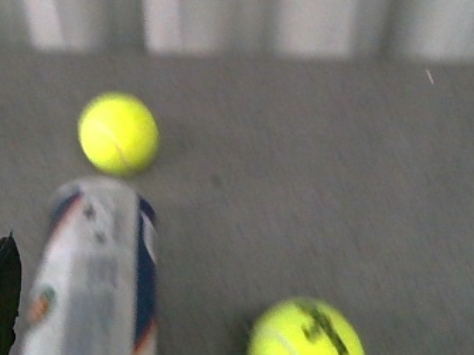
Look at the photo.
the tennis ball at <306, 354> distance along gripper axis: 13.3 centimeters.
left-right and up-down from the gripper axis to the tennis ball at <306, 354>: Right by 5.0 centimeters and down by 19.5 centimeters.
